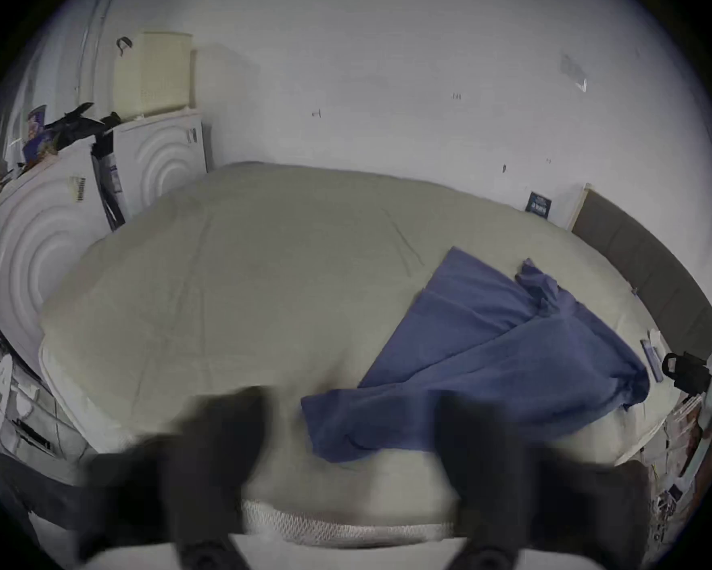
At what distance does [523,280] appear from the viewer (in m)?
0.394

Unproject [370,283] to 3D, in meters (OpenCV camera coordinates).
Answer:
(0.022, -0.002, 0.348)

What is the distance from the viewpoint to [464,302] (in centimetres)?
33.2

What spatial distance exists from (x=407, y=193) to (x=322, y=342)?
0.702m

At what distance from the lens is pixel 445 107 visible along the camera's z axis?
0.807m

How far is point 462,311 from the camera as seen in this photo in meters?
0.315

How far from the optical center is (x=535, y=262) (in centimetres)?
50.8

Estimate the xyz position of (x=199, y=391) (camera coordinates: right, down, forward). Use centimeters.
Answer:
(-16.7, 11.2, 18.8)

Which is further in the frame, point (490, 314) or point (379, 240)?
point (379, 240)

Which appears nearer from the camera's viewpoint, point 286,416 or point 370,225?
point 286,416

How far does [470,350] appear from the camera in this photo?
0.258 meters

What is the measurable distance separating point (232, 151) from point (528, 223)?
152.8 centimetres

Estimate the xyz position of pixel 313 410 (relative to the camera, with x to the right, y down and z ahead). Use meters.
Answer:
(-0.039, 0.115, 0.187)

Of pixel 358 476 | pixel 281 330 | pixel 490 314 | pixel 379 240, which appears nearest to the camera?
pixel 358 476

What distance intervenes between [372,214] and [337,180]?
1.135ft

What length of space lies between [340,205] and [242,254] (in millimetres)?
306

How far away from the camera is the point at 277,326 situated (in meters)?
0.268

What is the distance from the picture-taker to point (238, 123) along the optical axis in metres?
0.913

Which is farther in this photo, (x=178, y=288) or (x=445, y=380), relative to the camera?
(x=178, y=288)

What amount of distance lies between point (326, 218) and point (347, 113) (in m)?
0.748

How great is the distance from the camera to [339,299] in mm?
314

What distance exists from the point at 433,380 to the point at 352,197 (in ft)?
1.869

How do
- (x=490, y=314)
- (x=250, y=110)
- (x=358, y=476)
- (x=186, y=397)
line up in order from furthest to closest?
(x=250, y=110) → (x=490, y=314) → (x=186, y=397) → (x=358, y=476)
